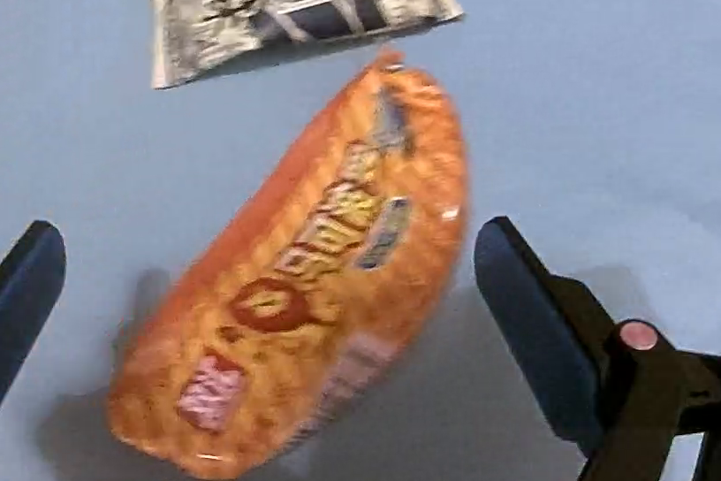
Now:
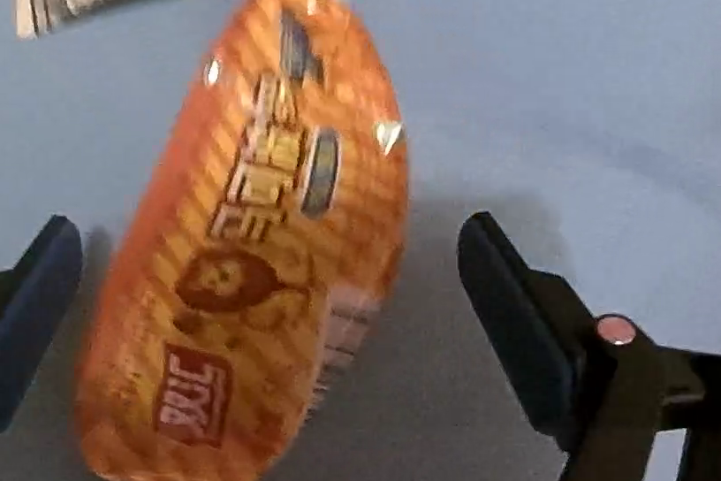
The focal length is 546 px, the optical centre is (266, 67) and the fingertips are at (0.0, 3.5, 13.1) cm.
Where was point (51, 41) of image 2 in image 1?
[183, 94]
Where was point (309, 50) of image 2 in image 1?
[400, 128]
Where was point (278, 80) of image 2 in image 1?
[367, 151]
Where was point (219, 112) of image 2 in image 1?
[310, 170]
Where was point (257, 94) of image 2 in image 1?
[347, 159]
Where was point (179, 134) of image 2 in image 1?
[271, 183]
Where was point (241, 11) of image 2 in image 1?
[348, 86]
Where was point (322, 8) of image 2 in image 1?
[419, 90]
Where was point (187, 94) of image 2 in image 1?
[288, 151]
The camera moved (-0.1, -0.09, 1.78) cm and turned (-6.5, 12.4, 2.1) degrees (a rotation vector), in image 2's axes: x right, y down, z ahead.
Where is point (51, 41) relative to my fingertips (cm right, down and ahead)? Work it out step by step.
Same point in image 1: (183, 94)
Lens distortion: small
Corrected for the turn = (183, 94) rotated by (6.5, -12.4, -2.1) degrees = (56, 37)
Parallax in x = 56 − 51 = 5 px, too small to triangulate
Estimated depth ≈ 16.5 cm
Right of the camera ≈ -6.9 cm
Down from the camera ≈ -0.8 cm
From the fingertips = (right, down, depth) − fingertips = (-6.9, -0.8, 16.5) − (0.0, 3.5, 13.1) = (-6.9, -4.3, 3.4) cm
Would closing now pinch that exact spot? no
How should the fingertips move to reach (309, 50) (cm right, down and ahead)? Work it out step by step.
Same point in image 1: (400, 128)
Lens distortion: too large to triangulate
Estimated depth ≈ 14.5 cm
Right of the camera = (x − centre x) × depth / focal length = (309 − 266) × 14.5 / 546 = 1.1 cm
Down from the camera = (y − centre y) × depth / focal length = (50 − 67) × 14.5 / 546 = -0.5 cm
From the fingertips = (right, down, depth) − fingertips = (1.1, -0.5, 14.5) − (0.0, 3.5, 13.1) = (1.1, -4.0, 1.4) cm
Would closing now pinch that exact spot? no
